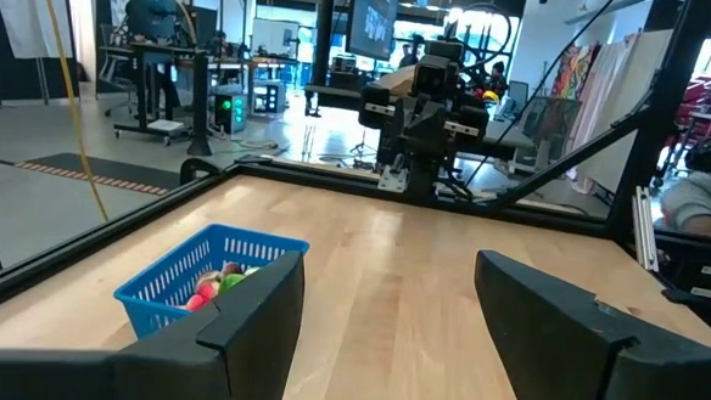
Seen from the camera, the spot at pixel (180, 101) lies at a depth of 4664 millimeters.
Comparing how far the spot at pixel (228, 247) and the spot at pixel (129, 38) are from the camera, the nearer is the spot at pixel (228, 247).
Out of the spot at pixel (182, 299) and the spot at pixel (508, 198), closest to the camera is the spot at pixel (182, 299).
Relative to the camera, the spot at pixel (256, 389) sits at a depth of 70 millimeters.
In this image, the depth of the spot at pixel (121, 328) is roughly 333 millimeters.
